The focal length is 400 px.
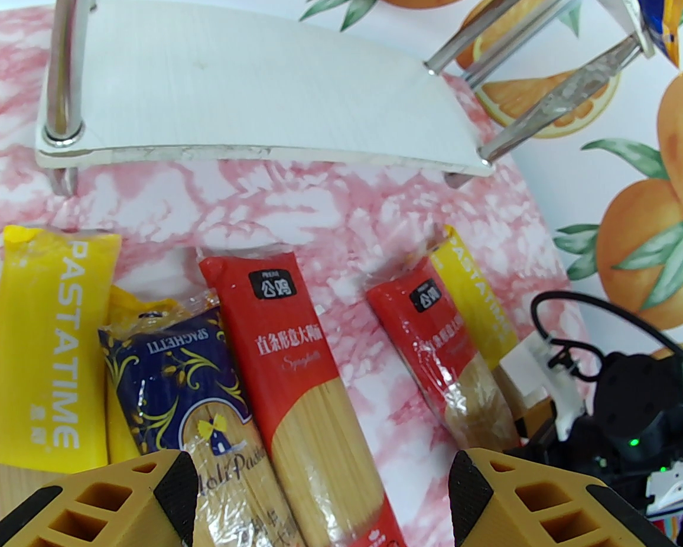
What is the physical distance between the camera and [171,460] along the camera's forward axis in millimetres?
78

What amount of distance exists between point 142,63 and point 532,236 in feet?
1.985

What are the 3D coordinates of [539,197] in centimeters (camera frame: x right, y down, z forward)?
(39.8, -15.2, 71.6)

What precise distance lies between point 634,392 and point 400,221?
0.300m

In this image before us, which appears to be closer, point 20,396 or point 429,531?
point 20,396

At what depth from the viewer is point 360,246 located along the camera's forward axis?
379mm

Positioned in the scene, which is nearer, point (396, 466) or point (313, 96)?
point (396, 466)

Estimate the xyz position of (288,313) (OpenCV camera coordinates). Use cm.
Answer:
(-3.5, 2.7, 26.7)

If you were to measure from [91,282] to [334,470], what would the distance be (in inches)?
7.71

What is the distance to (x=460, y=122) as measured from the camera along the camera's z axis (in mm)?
479

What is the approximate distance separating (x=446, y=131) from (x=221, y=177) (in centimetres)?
26.9

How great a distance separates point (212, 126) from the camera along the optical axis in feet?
0.840

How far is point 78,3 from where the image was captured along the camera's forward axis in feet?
0.368

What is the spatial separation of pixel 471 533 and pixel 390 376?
0.267m

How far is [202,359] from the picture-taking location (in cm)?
20.6

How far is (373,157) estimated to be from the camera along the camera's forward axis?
345 mm

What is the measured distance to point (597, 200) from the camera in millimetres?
616

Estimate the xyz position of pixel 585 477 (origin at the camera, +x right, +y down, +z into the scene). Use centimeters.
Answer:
(5.5, 4.5, 6.6)

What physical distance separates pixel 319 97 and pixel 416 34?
0.427 meters

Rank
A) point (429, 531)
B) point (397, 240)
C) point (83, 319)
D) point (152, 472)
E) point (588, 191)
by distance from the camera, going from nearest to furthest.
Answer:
point (152, 472), point (83, 319), point (429, 531), point (397, 240), point (588, 191)

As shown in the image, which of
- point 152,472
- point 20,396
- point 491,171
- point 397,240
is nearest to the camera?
point 152,472

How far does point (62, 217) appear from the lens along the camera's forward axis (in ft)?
0.763
